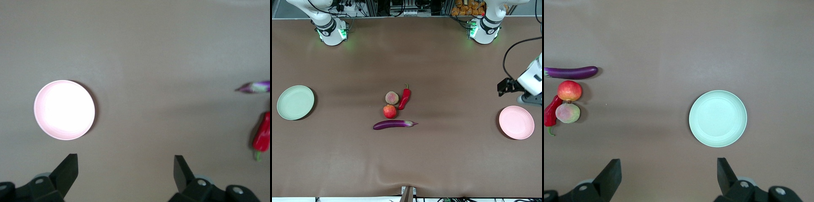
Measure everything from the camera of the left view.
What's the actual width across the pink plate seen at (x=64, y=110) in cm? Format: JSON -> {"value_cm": 19.9}
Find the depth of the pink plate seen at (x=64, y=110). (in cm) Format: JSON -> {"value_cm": 54.2}
